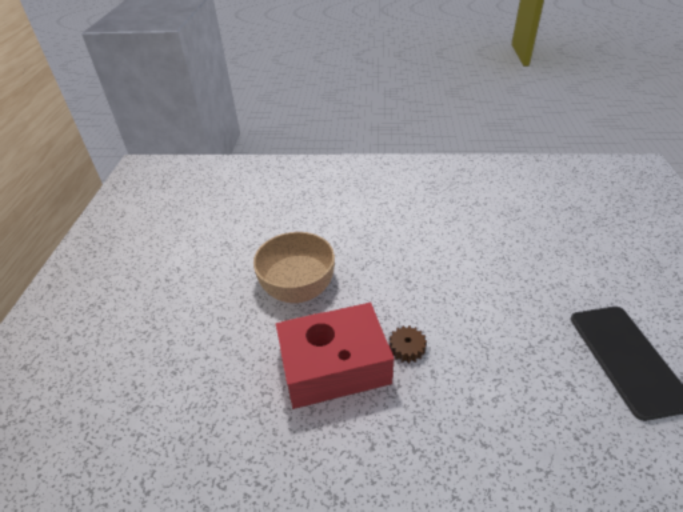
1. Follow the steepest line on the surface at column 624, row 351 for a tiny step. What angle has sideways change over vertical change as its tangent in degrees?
About 90°
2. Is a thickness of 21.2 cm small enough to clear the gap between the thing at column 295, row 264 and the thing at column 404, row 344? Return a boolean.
False
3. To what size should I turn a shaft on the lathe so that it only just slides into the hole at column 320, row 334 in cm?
About 3.2 cm
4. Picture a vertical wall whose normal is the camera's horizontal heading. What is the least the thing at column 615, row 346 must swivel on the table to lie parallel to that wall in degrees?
About 81°
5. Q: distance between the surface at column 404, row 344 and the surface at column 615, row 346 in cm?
About 23.8 cm
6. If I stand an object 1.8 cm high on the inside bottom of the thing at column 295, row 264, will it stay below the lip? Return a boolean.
True
